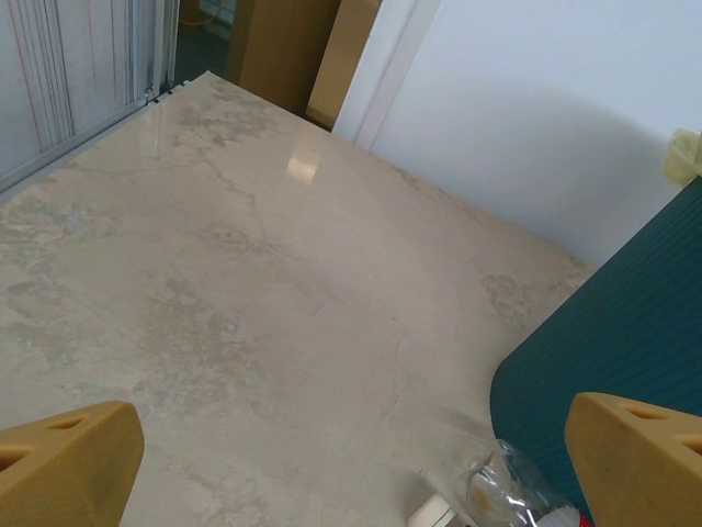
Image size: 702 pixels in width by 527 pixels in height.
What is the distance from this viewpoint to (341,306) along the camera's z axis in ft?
1.367

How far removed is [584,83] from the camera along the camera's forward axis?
500 mm

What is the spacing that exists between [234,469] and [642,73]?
22.54 inches

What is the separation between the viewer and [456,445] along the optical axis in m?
0.364

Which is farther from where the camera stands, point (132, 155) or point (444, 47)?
point (444, 47)

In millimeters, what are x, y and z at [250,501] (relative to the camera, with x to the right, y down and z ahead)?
(-64, 161, 284)

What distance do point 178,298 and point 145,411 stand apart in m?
0.097

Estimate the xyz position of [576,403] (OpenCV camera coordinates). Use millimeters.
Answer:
(49, 30, 90)

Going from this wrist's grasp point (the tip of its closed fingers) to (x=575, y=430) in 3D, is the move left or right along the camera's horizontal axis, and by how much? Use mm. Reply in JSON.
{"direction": "right", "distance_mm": 47}

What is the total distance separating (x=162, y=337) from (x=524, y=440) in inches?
11.92

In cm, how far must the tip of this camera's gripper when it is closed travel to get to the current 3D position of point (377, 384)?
29.3

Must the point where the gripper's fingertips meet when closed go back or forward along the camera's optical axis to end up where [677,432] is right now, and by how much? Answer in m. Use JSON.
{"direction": "back", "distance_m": 0.024}

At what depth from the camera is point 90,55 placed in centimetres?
46.2

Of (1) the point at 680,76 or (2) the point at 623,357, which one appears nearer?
(2) the point at 623,357

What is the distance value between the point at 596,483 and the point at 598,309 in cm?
26.9

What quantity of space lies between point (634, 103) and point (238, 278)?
49.3 cm

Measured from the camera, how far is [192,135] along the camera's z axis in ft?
1.635

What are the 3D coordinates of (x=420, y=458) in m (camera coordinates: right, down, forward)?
(0.060, 0.161, 0.346)

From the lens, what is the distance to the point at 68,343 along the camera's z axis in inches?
12.05

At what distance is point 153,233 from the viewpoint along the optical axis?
392 millimetres

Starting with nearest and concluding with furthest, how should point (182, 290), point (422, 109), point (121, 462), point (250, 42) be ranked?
1. point (121, 462)
2. point (182, 290)
3. point (422, 109)
4. point (250, 42)

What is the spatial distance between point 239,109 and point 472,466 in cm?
49.5

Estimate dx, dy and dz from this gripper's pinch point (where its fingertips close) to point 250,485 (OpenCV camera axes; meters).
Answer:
(-0.066, 0.119, 0.196)

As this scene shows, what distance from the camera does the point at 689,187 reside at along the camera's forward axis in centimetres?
27.0

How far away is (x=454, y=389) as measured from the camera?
1.315 ft

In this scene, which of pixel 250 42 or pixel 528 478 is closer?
pixel 528 478

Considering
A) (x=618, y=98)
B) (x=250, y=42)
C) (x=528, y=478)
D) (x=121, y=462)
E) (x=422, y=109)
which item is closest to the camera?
(x=121, y=462)
